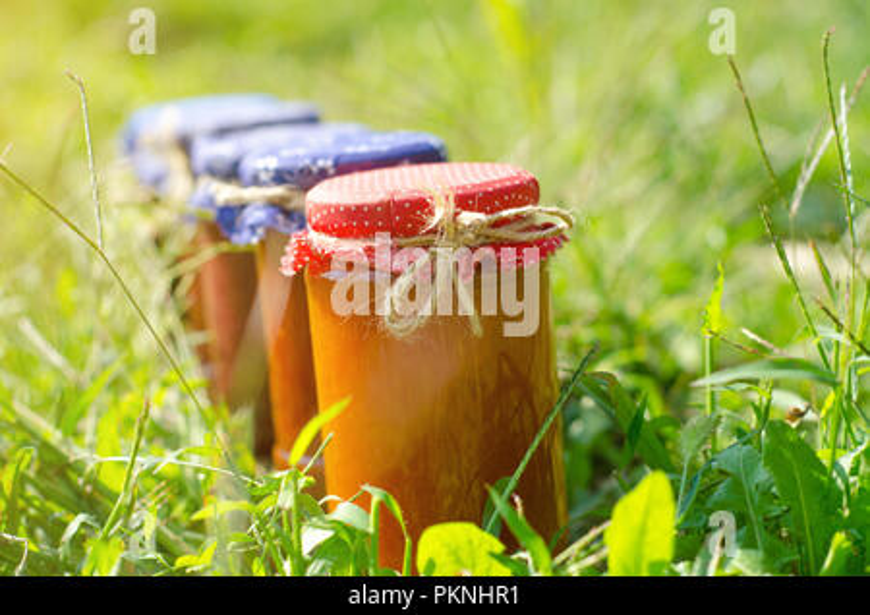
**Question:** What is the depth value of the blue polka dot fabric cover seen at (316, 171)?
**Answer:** 60.7 cm

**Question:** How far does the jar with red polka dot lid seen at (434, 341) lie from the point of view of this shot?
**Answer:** 52.1 cm

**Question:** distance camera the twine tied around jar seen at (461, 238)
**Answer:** 50.5 cm

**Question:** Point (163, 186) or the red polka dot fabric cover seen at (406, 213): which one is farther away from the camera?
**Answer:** point (163, 186)

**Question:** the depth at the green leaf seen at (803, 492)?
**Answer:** 50.2 cm

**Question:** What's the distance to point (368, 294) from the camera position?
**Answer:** 51.9 cm

